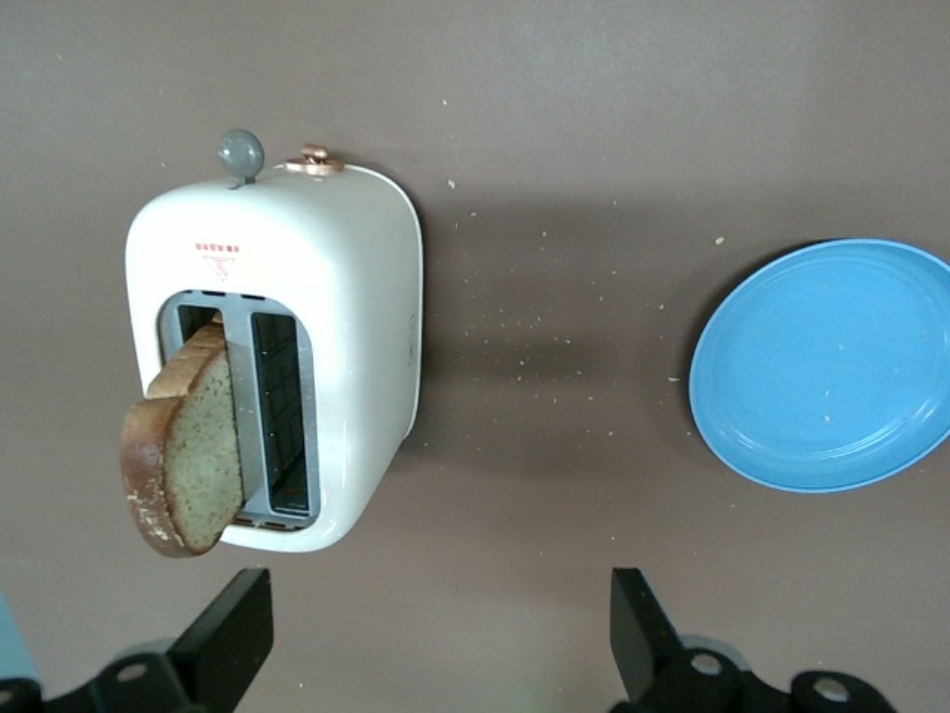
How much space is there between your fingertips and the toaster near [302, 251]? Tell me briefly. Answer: Looks like 0.184 m.
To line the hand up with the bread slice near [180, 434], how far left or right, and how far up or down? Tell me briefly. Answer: You'd go 0.132 m to the left and 0.019 m up.
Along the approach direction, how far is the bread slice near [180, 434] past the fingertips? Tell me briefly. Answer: Roughly 0.109 m ahead of the tips.
